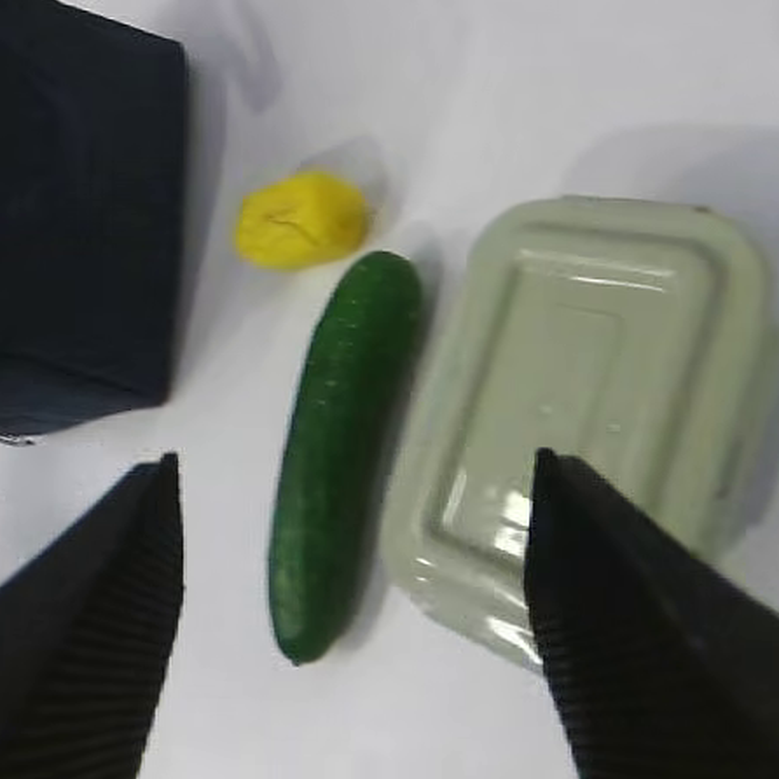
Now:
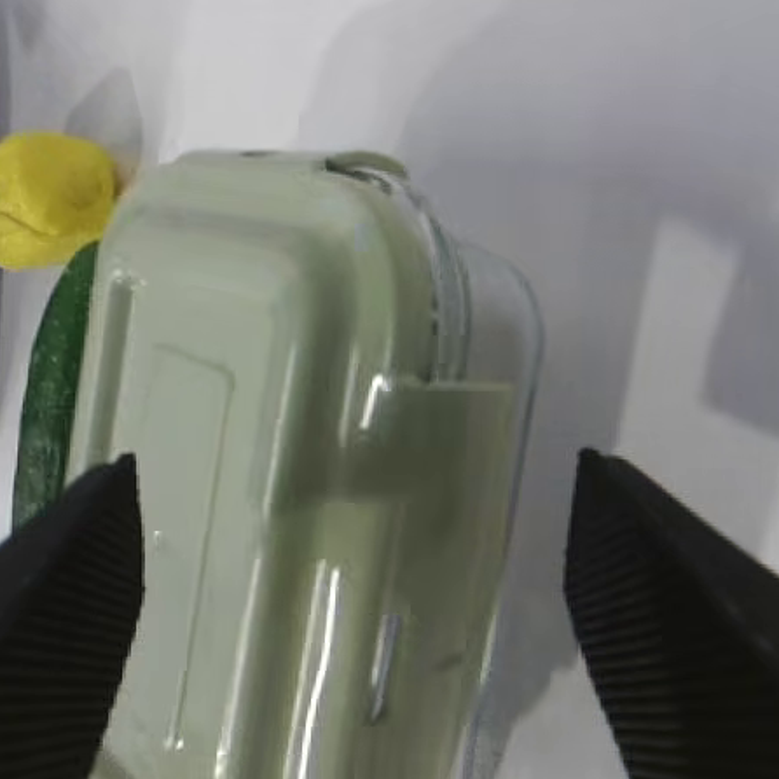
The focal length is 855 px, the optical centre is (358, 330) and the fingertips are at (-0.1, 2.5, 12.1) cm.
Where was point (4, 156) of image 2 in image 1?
[299, 183]
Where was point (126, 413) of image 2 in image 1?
[512, 342]
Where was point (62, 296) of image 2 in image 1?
[357, 283]
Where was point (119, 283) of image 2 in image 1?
[516, 265]
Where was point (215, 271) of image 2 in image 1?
[624, 259]
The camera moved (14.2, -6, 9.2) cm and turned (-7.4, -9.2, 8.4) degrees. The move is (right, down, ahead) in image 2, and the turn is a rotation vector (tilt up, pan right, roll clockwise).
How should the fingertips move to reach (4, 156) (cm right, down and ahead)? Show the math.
In image 1: (299, 183)
Lens distortion: small
With the camera's turn undone = (299, 183) rotated by (7.4, 9.2, -8.4) degrees = (407, 67)
Shift in x = 407 − 4 = 403 px
Pixels from centre = 407 − 358 = 49 px
Depth = (focal length × move right − pixels from centre × move ahead) ÷ shift = (855 × 14.2 − 49 × 9.2) ÷ 403 = (12141 − 450.8) ÷ 403 = 11690.2 ÷ 403 = 29.0 cm
Right of the camera = (x − centre x) × depth ÷ focal length = (4 − 358) × 29.0 ÷ 855 = -12.0 cm
Down from the camera = (y − centre y) × depth ÷ focal length = (156 − 330) × 29.0 ÷ 855 = -5.9 cm
Offset = (right, down, depth) − fingertips = (-12.0, -5.9, 29.0) − (-0.1, 2.5, 12.1) = (-11.9, -8.4, 16.9) cm
Between the fingers? no
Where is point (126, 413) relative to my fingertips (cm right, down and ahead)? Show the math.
In image 1: (512, 342)
Lens distortion: small
With the camera's turn undone = (512, 342) rotated by (7.4, 9.2, -8.4) degrees = (653, 195)
Shift in x = 653 − 126 = 527 px
Pixels from centre = 653 − 358 = 295 px
Depth = (focal length × move right − pixels from centre × move ahead) ÷ shift = (855 × 14.2 − 295 × 9.2) ÷ 527 = (12141 − 2714) ÷ 527 = 9427 ÷ 527 = 17.9 cm
Right of the camera = (x − centre x) × depth ÷ focal length = (126 − 358) × 17.9 ÷ 855 = -4.9 cm
Down from the camera = (y − centre y) × depth ÷ focal length = (413 − 330) × 17.9 ÷ 855 = 1.7 cm
Offset = (right, down, depth) − fingertips = (-4.9, 1.7, 17.9) − (-0.1, 2.5, 12.1) = (-4.8, -0.8, 5.8) cm
Between the fingers? no
